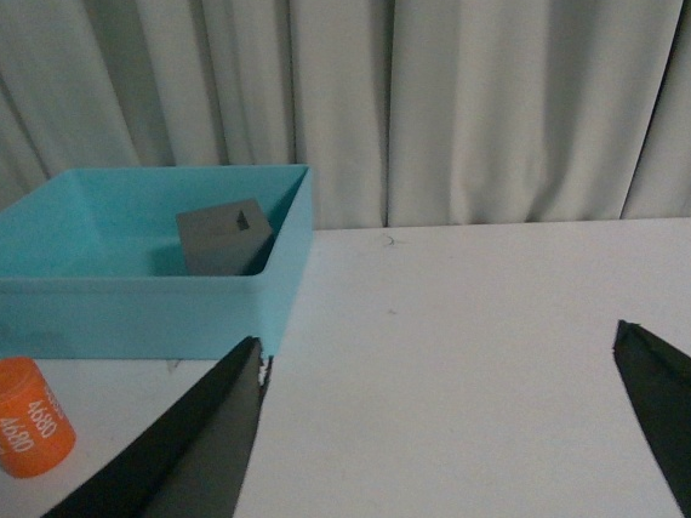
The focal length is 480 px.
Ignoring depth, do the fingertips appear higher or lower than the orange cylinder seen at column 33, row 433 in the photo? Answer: In the photo, the fingertips appear higher than the orange cylinder seen at column 33, row 433.
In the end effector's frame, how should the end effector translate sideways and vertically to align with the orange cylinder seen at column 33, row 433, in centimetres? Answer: Go 25.6 cm to the left and 22.6 cm down.
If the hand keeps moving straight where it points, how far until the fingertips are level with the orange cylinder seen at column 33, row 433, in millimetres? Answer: 147 mm from the fingertips.
